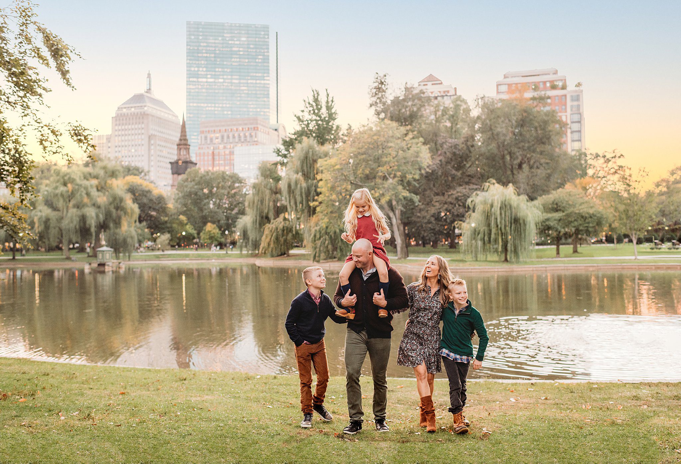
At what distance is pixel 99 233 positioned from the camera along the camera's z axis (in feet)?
143

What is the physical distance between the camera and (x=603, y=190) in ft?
157

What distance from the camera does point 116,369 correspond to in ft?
28.3

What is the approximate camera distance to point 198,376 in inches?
312

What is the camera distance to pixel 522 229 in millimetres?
31266

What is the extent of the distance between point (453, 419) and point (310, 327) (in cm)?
164

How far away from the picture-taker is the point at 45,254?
56438 millimetres

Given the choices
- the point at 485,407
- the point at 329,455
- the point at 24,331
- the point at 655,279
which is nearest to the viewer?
the point at 329,455

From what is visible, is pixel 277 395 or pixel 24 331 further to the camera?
pixel 24 331

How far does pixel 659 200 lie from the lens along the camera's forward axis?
57.2 meters

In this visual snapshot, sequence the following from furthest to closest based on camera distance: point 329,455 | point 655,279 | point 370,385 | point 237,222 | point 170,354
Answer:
1. point 237,222
2. point 655,279
3. point 170,354
4. point 370,385
5. point 329,455

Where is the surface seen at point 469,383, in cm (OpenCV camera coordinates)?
(189, 222, 736)

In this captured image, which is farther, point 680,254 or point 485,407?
point 680,254

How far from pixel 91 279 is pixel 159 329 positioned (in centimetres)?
1881

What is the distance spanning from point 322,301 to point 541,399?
3313mm

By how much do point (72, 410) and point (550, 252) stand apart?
45.1 metres

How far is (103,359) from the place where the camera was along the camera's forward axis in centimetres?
1030

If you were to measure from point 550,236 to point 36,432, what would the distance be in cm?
3973

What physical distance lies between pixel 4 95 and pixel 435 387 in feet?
25.6

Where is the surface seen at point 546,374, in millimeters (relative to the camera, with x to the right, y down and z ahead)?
(3520, 2429, 8578)

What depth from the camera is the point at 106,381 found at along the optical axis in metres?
7.31

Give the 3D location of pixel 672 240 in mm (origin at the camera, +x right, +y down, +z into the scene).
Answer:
(36654, 900, 55469)

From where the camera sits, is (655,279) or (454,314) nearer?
(454,314)
